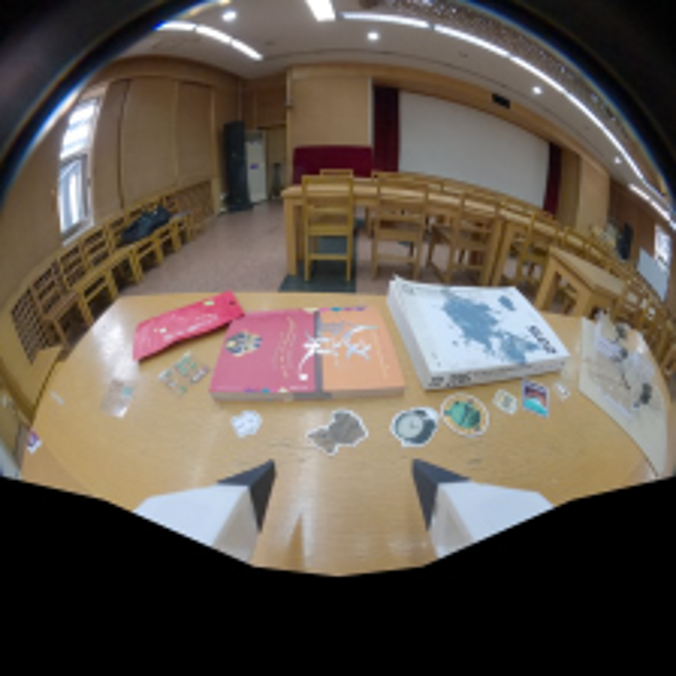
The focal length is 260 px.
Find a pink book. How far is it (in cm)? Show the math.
Location: (327, 354)
Endpoints: (217, 356), (392, 351)
Size in pixels = sqrt((392 - 217)^2 + (356 - 351)^2) = 175 px
Actual size: about 22.8 cm
Distance = focal length * actual size / size in pixels = 260 * 22.8 / 175 = 33.9 cm
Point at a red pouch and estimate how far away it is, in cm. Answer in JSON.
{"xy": [155, 333], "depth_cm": 36.3}
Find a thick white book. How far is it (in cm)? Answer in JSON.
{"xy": [454, 336], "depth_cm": 33.4}
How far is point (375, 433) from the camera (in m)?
0.261
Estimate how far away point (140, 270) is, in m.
2.244
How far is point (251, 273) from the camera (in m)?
2.298
